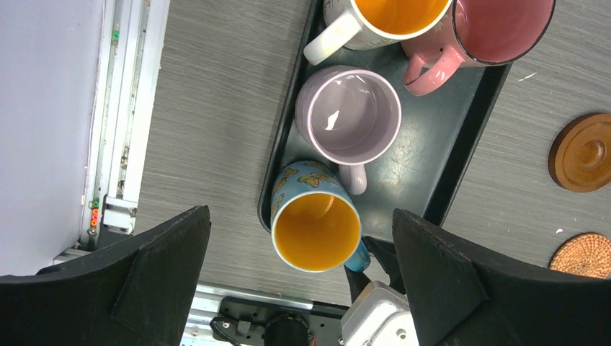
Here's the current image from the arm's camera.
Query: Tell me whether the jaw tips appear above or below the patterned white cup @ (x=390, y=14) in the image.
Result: In the image, the jaw tips are below the patterned white cup @ (x=390, y=14).
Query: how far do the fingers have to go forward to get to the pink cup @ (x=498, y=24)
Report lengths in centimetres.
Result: Around 22.2 cm to go.
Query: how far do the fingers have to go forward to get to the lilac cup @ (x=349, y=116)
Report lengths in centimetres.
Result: Around 20.9 cm to go.
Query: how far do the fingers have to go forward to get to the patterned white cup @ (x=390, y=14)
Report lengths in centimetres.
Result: Around 26.9 cm to go.
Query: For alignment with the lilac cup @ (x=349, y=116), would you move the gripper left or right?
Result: Right for the lilac cup @ (x=349, y=116).
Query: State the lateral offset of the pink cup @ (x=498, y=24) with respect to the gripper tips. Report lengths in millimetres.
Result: Should be 190 mm to the right.
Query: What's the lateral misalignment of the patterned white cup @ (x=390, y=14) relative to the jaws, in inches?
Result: Approximately 3.7 in to the right.
